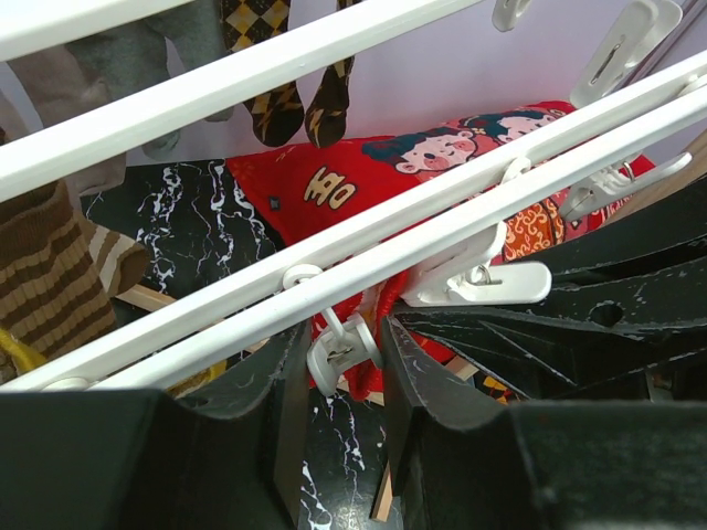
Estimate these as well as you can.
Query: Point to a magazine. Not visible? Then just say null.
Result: null
